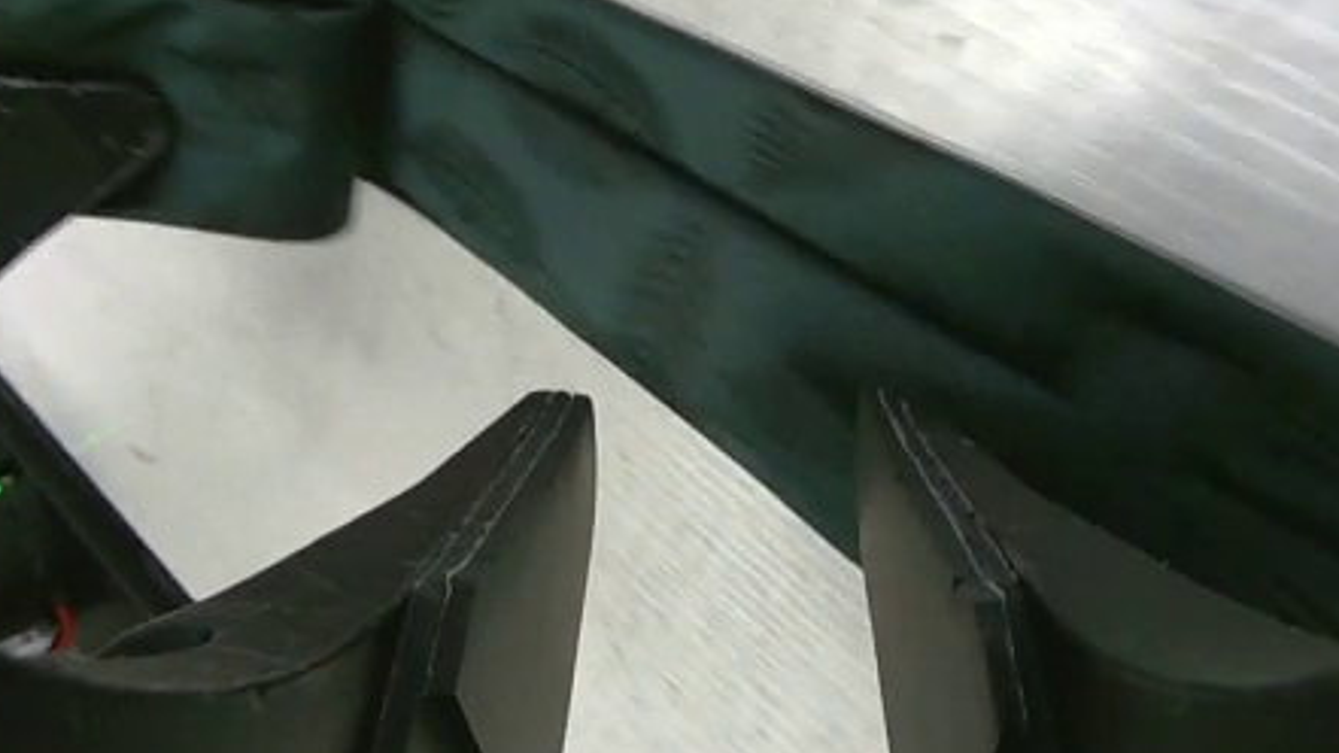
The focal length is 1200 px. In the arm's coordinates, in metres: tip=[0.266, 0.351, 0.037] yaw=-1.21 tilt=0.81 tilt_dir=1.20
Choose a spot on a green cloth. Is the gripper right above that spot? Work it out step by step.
Green cloth: pixel (775, 256)
Where the gripper would land: (822, 334)
Offset right in the image ≈ -0.008 m
Offset up in the image ≈ 0.009 m
Image right, in the arm's axes = (cos(yaw), sin(yaw)) = (cos(-1.21), sin(-1.21)) = (0.353, -0.936)
Image up, in the arm's axes = (-sin(yaw), cos(yaw)) = (0.936, 0.353)
Move = offset right × image right + offset up × image up = -0.008 × (0.353, -0.936) + 0.009 × (0.936, 0.353) = (0.006, 0.011) m
New position = tip + move = (0.266, 0.351) + (0.006, 0.011) = (0.272, 0.362) m
Distance to move = √(0.006² + 0.011²) = 0.013 m
Lined up (within 0.02 m)? 0.013 < 0.02, so yes
